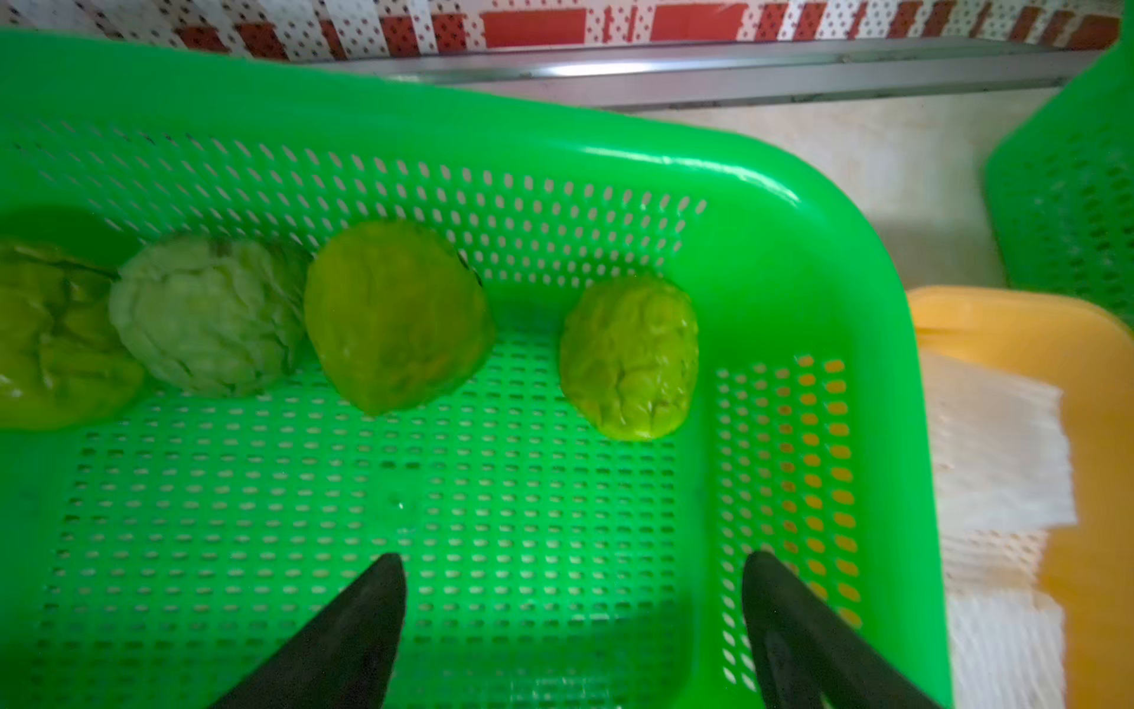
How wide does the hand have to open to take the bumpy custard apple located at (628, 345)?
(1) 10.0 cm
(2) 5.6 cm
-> (2)
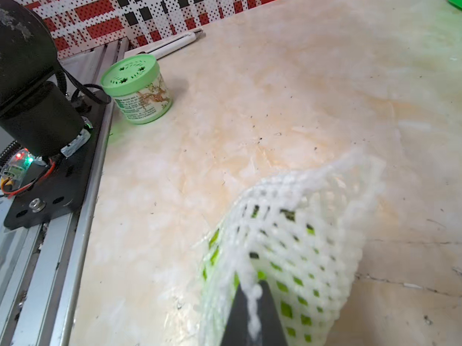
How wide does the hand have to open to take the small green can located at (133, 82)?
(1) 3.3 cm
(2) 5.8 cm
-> (2)
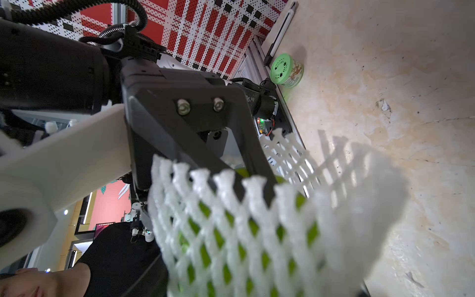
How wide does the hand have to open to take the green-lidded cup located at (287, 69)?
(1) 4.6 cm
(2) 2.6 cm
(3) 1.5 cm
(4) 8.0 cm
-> (4)
